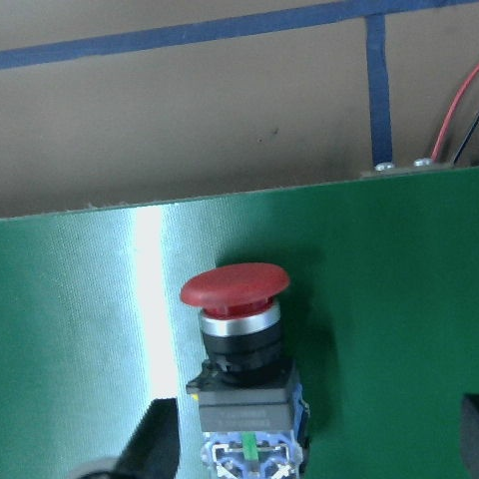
Along the camera's viewing axis, the red-capped button at column 231, row 291 is 6.2 in out.
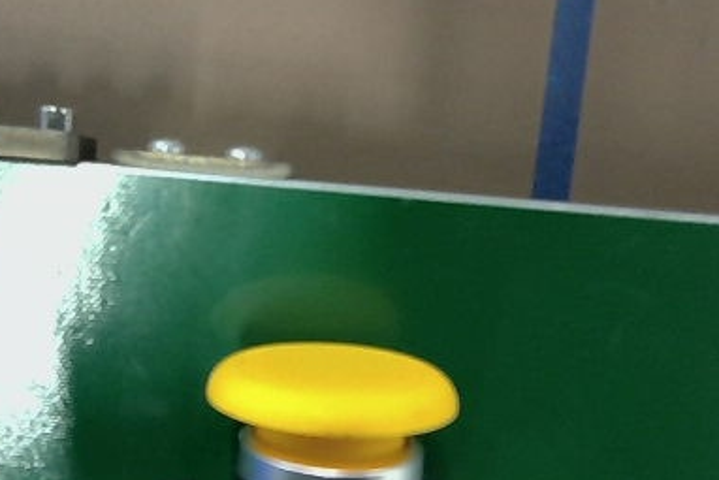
Along the camera's viewing axis, the yellow-capped button at column 324, row 405 is 5.2 in out.
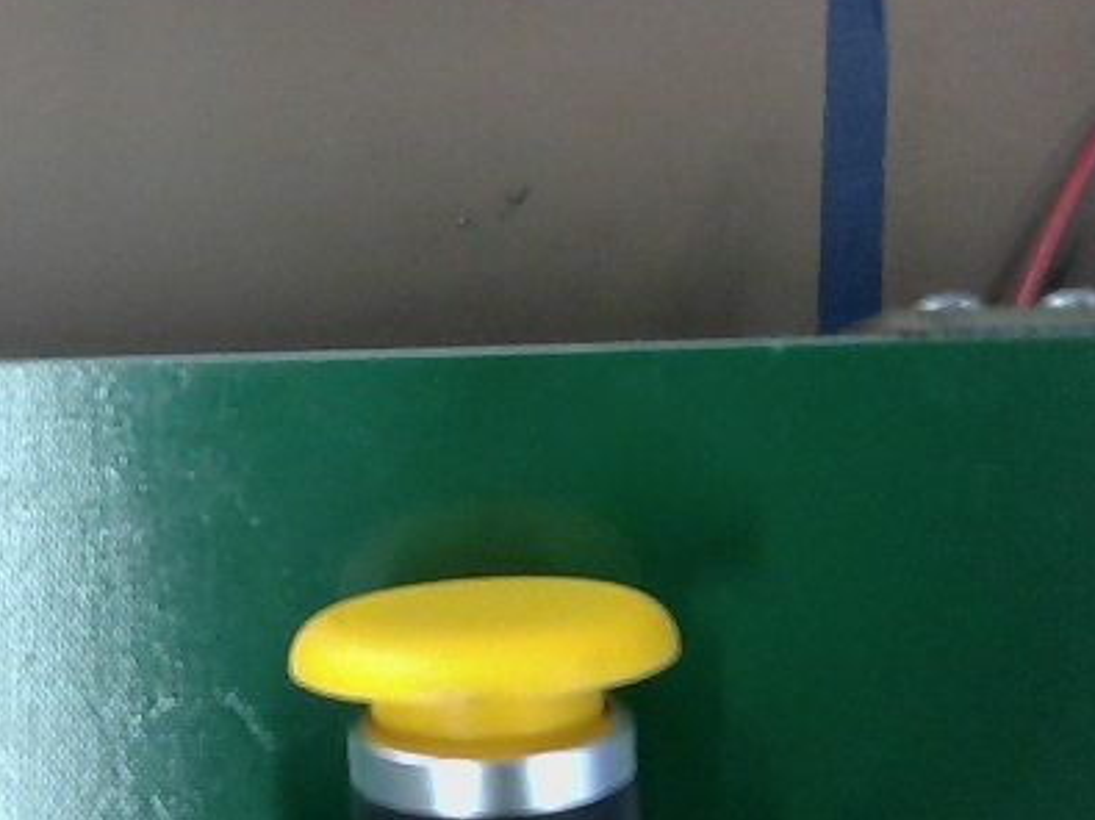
Along the camera's viewing axis, the yellow-capped button at column 489, row 669 is 4.9 in out.
